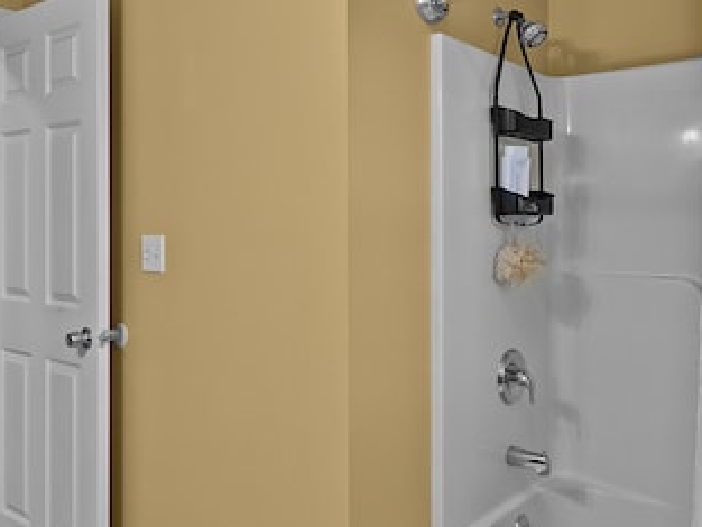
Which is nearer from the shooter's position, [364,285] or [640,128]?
[364,285]

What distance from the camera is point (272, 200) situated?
187 centimetres

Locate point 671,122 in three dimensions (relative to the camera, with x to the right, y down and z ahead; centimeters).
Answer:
(105, -46, 225)

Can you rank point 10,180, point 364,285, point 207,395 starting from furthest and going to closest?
point 10,180
point 207,395
point 364,285

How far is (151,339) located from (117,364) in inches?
8.7

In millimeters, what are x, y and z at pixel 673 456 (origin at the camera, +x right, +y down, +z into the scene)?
(1057, 630, 2254)

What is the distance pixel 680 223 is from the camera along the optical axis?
88.5 inches

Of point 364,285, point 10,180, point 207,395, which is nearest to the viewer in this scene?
point 364,285

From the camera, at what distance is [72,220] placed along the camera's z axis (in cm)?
232

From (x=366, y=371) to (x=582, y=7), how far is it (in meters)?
1.56

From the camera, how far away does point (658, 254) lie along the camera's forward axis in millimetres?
2300

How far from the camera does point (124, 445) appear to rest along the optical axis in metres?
2.37

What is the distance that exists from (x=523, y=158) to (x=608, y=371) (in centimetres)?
83

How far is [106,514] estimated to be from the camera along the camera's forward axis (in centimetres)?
223

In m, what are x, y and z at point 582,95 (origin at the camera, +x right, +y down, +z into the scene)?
(0.82, -0.59, 2.45)

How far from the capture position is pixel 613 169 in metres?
2.40

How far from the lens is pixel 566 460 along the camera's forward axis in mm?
2470

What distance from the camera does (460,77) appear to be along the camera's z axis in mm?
2004

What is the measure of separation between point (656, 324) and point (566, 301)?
1.03 feet

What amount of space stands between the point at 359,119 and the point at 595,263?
1.15 metres

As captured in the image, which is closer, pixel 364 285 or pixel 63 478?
pixel 364 285

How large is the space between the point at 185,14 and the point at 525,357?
1530 millimetres

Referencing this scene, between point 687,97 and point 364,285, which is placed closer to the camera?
point 364,285
